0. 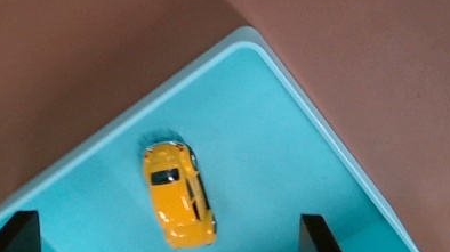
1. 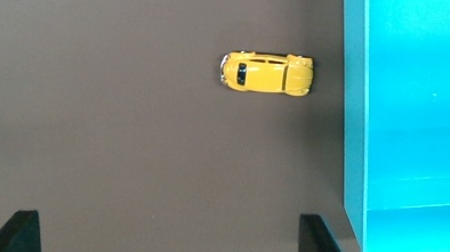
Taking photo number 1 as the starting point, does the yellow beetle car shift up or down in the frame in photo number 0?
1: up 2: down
2
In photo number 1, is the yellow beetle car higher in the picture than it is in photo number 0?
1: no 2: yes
2
